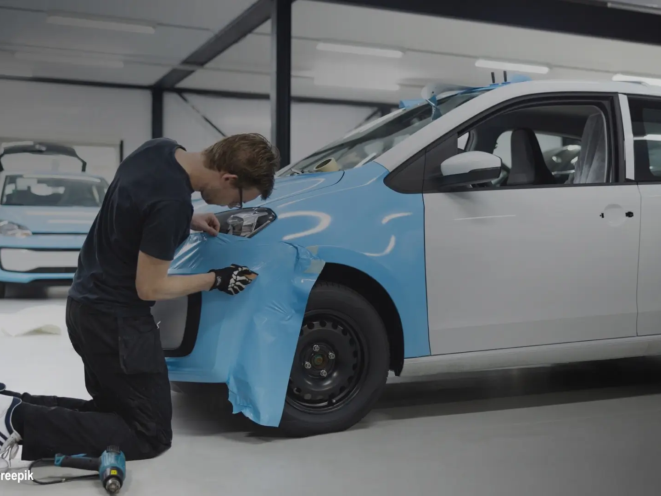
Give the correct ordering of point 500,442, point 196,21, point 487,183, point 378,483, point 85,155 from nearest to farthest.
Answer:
point 378,483 → point 500,442 → point 487,183 → point 196,21 → point 85,155

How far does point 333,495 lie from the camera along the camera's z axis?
2464 millimetres

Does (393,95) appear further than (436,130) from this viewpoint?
Yes

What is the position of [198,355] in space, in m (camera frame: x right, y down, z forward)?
(-0.50, 0.41, 3.00)

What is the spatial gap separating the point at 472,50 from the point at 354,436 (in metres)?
10.3

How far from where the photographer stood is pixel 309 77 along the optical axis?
15270 mm

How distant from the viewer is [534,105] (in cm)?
356

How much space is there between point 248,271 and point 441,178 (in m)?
0.92

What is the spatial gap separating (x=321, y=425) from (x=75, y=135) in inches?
560

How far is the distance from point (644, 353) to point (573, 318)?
1.74 feet

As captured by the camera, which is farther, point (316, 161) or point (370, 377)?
point (316, 161)

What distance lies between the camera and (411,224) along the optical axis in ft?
10.5

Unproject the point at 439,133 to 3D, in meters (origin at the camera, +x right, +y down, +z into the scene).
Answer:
(0.47, -0.49, 3.32)

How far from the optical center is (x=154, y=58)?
1355 centimetres

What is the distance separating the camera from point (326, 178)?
10.7 feet

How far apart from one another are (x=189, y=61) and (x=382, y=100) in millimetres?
5914

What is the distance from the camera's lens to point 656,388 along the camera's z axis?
13.5 feet

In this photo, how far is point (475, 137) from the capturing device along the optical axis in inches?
172

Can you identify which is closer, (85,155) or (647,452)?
(647,452)

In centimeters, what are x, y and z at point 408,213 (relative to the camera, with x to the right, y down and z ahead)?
(32, -14, 319)

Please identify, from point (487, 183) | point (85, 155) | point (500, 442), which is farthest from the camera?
point (85, 155)

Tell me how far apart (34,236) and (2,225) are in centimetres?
44

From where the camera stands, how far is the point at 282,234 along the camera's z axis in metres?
3.06
